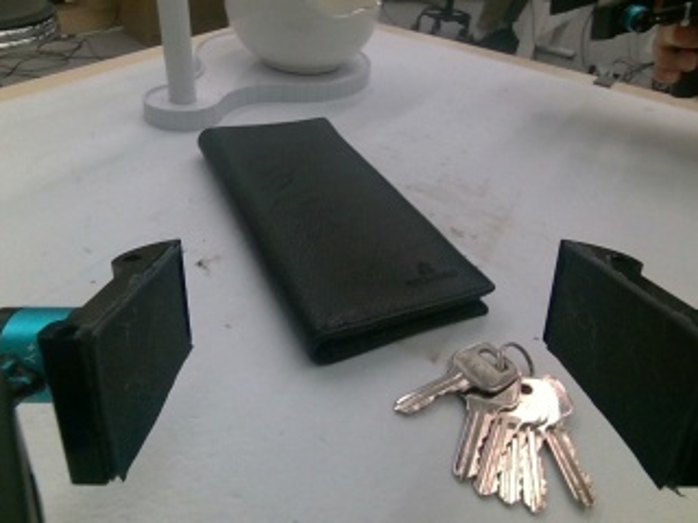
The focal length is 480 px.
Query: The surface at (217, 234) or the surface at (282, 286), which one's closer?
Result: the surface at (282, 286)
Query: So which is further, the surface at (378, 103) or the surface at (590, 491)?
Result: the surface at (378, 103)
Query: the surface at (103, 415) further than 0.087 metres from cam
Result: no
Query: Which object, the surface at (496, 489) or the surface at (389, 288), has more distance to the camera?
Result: the surface at (389, 288)
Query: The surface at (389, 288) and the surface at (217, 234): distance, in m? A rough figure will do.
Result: 0.10 metres
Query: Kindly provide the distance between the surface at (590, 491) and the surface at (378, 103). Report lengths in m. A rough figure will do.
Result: 0.34 metres
